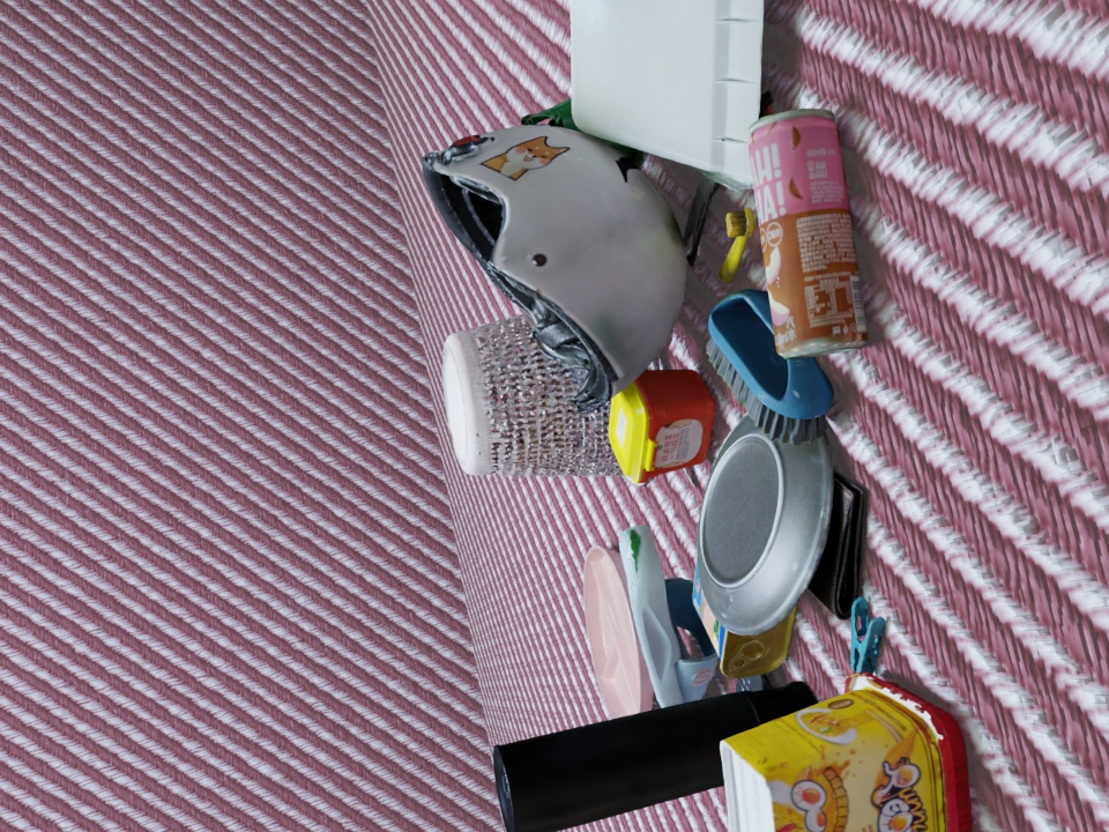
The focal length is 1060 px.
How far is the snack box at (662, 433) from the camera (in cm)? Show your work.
Edges: (646, 370), (646, 482)
Actual size ≈ 9.9 cm
Apparent size = 482 − 370 = 112 px
Depth = focal length × actual size / apparent size = 1060 × 9.9 / 112 = 93.7 cm
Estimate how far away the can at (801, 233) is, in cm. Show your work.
Edges: (790, 111), (823, 354)
Actual size ≈ 15.3 cm
Apparent size = √((823 − 790)² + (354 − 111)²) = 245 px
Depth = focal length × actual size / apparent size = 1060 × 15.3 / 245 = 66.2 cm
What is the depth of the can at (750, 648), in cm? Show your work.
Edges: (695, 570), (781, 664)
Actual size ≈ 10.3 cm
Apparent size = √((781 − 695)² + (664 − 570)²) = 127 px
Depth = focal length × actual size / apparent size = 1060 × 10.3 / 127 = 86.0 cm
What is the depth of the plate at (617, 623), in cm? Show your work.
Edges: (591, 547), (631, 715)
Actual size ≈ 21.0 cm
Apparent size = √((631 − 591)² + (715 − 547)²) = 173 px
Depth = focal length × actual size / apparent size = 1060 × 21.0 / 173 = 128.7 cm
